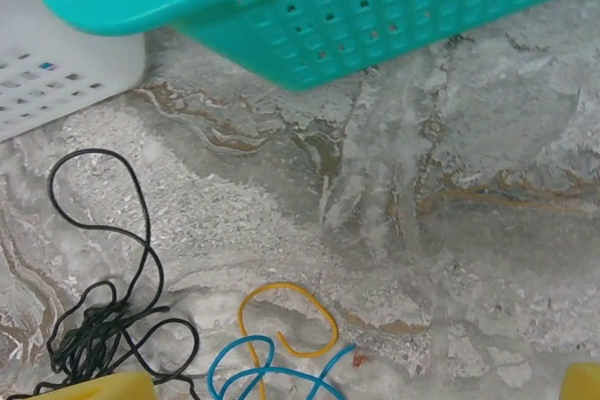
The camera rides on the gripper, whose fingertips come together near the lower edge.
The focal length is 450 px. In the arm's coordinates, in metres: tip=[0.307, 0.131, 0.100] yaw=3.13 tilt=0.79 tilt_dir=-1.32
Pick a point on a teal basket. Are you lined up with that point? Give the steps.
Teal basket: pixel (304, 14)
Going straight down, the gripper lands at: (413, 377)
Error right in the image ≈ -0.019 m
Error up in the image ≈ 0.114 m
Image right, in the arm's axes = (cos(yaw), sin(yaw)) = (cos(3.13), sin(3.13)) = (-1.000, 0.012)
Image up, in the arm's axes = (-sin(yaw), cos(yaw)) = (-0.012, -1.000)
Move = error right × image right + error up × image up = -0.019 × (-1.000, 0.012) + 0.114 × (-0.012, -1.000) = (0.018, -0.114) m
Goal = tip + move = (0.307, 0.131) + (0.018, -0.114) = (0.325, 0.017) m
Length of the move = √(0.018² + (-0.114)²) = 0.115 m
Lined up (within 0.02 m)? 0.115 ≥ 0.02, so no
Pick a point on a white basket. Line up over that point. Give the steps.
White basket: pixel (50, 70)
Going straight down, the gripper lands at: (413, 377)
Error right in the image ≈ -0.140 m
Error up in the image ≈ 0.126 m
Image right, in the arm's axes = (cos(yaw), sin(yaw)) = (cos(3.13), sin(3.13)) = (-1.000, 0.012)
Image up, in the arm's axes = (-sin(yaw), cos(yaw)) = (-0.012, -1.000)
Move = error right × image right + error up × image up = -0.140 × (-1.000, 0.012) + 0.126 × (-0.012, -1.000) = (0.138, -0.128) m
Goal = tip + move = (0.307, 0.131) + (0.138, -0.128) = (0.445, 0.003) m
Length of the move = √(0.138² + (-0.128)²) = 0.188 m
Lined up before the move (within 0.02 m)? 0.188 ≥ 0.02, so no
